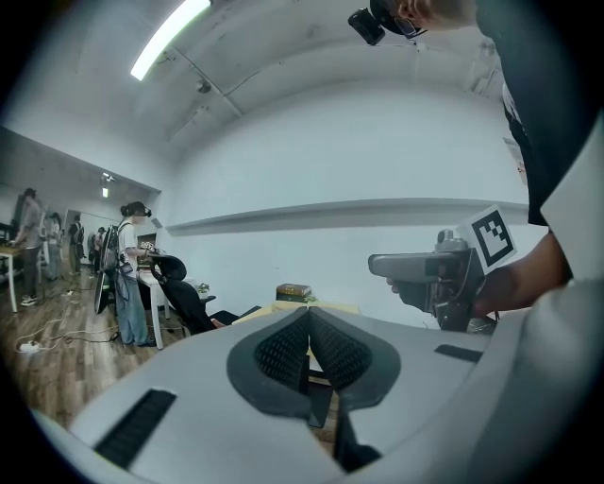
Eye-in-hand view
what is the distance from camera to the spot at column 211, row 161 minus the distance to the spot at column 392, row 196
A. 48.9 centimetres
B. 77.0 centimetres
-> B
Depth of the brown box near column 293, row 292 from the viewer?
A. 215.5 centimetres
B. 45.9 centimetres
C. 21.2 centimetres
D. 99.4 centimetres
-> D
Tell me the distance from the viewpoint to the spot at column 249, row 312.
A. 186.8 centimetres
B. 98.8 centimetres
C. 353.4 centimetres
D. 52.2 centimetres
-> B
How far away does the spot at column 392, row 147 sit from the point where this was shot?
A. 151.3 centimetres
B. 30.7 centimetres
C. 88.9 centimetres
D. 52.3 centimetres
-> C
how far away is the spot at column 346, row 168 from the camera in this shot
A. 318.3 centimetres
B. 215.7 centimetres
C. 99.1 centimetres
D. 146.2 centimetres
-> C
